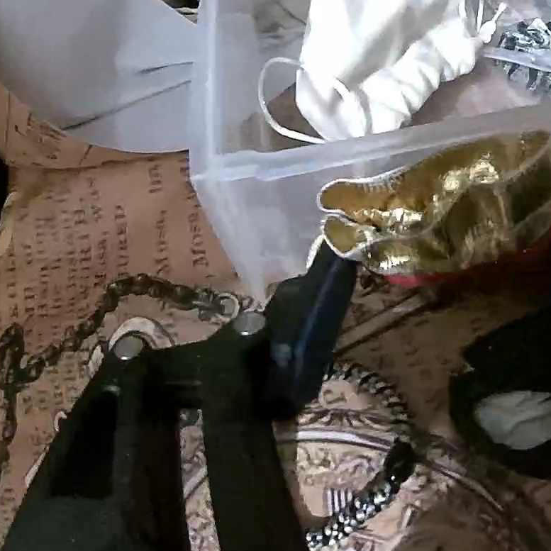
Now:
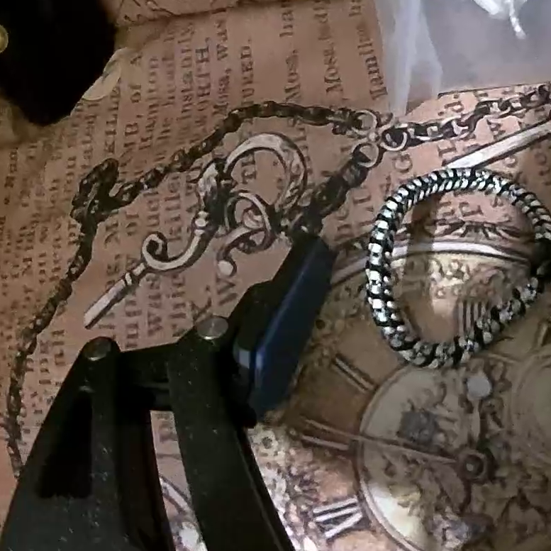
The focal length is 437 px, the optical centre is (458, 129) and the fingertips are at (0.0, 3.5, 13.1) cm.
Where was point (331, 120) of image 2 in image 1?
[196, 304]
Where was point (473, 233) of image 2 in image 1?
[337, 421]
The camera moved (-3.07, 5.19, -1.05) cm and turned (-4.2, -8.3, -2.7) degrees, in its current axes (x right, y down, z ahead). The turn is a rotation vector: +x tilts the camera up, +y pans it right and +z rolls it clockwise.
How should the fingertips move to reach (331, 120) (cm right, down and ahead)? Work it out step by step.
Match in image 1: (196, 304)
Lens distortion: too large to triangulate
Estimated depth ≈ 15.5 cm
Right of the camera = (x - centre x) × depth / focal length = (331 - 458) × 15.5 / 437 = -4.5 cm
Down from the camera = (y - centre y) × depth / focal length = (120 - 129) × 15.5 / 437 = -0.3 cm
From the fingertips = (right, down, depth) - fingertips = (-4.5, -0.3, 15.5) - (0.0, 3.5, 13.1) = (-4.5, -3.8, 2.4) cm
Between the fingers? no
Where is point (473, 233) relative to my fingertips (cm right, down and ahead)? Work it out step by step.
Match in image 1: (337, 421)
Lens distortion: too large to triangulate
Estimated depth ≈ 13.5 cm
Right of the camera = (x - centre x) × depth / focal length = (473 - 458) × 13.5 / 437 = 0.5 cm
Down from the camera = (y - centre y) × depth / focal length = (233 - 129) × 13.5 / 437 = 3.2 cm
From the fingertips = (right, down, depth) - fingertips = (0.5, 3.2, 13.5) - (0.0, 3.5, 13.1) = (0.5, -0.3, 0.4) cm
Between the fingers? yes
